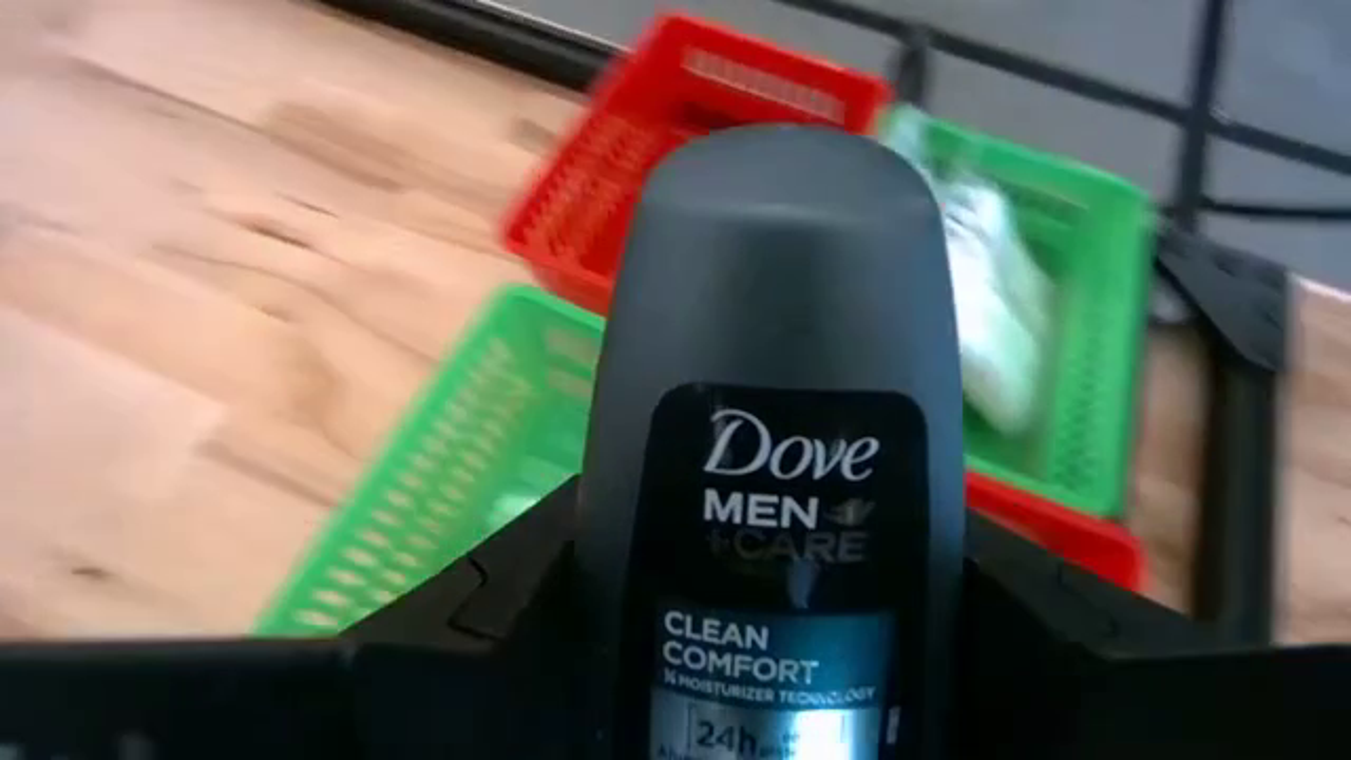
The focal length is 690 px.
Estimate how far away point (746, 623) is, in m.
0.066
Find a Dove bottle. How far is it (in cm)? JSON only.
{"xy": [767, 562], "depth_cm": 6.6}
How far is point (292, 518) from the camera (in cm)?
26.0
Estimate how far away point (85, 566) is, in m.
0.249
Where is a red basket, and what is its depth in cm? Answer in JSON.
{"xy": [706, 81], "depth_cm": 33.2}
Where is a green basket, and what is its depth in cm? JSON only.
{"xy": [480, 454], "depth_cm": 25.7}
